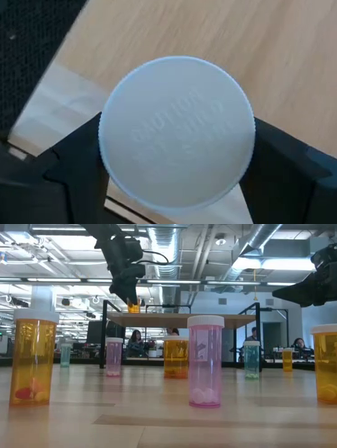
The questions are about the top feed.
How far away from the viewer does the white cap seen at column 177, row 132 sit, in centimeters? 8.1 centimetres
